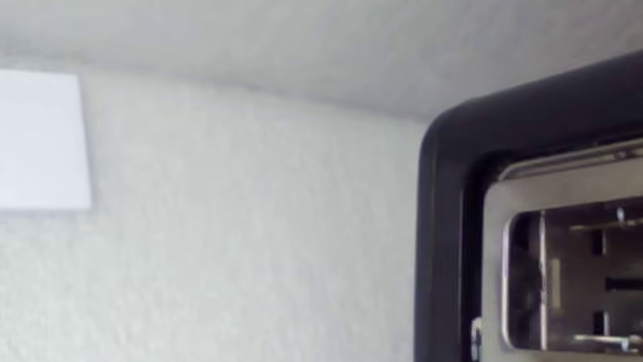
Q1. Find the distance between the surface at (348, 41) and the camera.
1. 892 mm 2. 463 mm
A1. 2. 463 mm

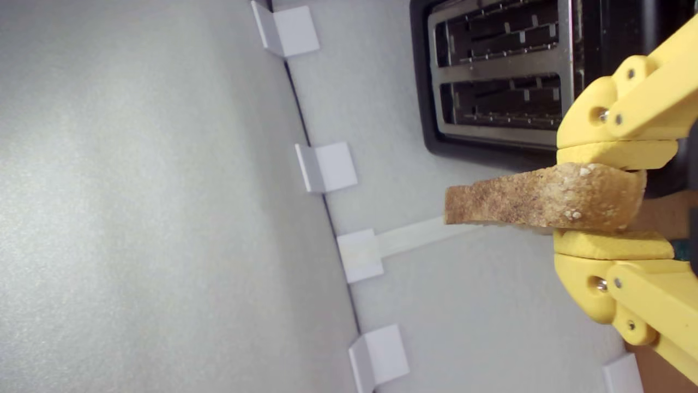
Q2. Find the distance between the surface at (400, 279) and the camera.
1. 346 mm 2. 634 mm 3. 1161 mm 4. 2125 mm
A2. 2. 634 mm

